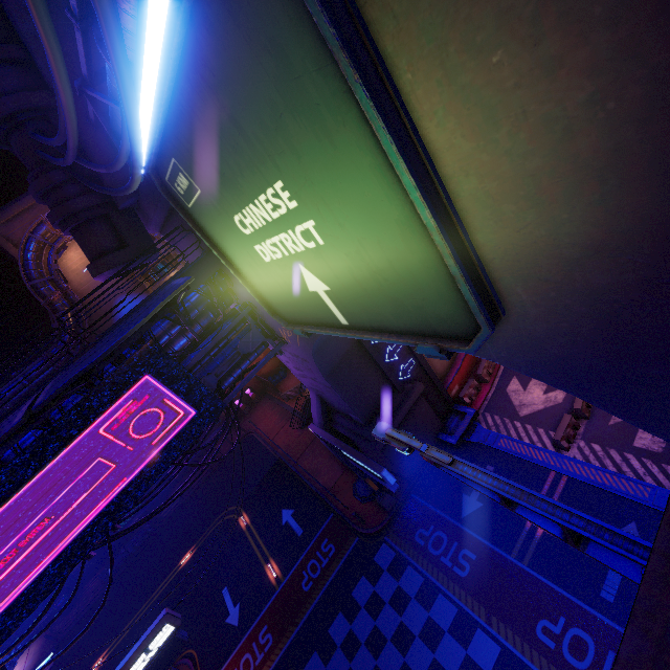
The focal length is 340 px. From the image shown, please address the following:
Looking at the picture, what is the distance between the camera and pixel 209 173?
21.7 ft

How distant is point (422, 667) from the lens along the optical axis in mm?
12867

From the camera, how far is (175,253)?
108ft

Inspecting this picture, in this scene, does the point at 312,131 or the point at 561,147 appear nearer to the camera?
the point at 561,147

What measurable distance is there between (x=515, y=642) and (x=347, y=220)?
1567 centimetres

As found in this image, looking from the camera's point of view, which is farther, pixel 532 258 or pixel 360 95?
pixel 532 258

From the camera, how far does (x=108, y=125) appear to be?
1026 cm

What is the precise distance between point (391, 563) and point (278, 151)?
18.4m

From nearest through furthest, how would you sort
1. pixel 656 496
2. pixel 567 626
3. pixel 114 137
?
pixel 114 137, pixel 567 626, pixel 656 496

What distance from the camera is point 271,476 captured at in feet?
87.7

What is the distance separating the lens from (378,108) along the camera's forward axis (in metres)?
3.18

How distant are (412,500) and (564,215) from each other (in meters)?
17.9

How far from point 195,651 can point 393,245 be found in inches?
1017

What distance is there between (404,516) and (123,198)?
63.1 ft

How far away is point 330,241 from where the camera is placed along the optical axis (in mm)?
5586

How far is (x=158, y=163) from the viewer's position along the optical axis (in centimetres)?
796

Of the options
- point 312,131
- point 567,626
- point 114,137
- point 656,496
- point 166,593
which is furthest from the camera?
point 166,593

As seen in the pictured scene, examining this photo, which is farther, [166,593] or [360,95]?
[166,593]

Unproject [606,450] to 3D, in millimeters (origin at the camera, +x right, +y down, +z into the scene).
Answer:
(11771, 5012, 14516)

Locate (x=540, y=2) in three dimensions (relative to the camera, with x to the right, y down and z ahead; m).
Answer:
(1.55, -2.50, 2.52)

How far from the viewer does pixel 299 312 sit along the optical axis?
9.18 meters

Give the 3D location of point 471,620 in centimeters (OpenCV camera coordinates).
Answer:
(531, 1109, 1302)

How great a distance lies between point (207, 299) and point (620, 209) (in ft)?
41.8
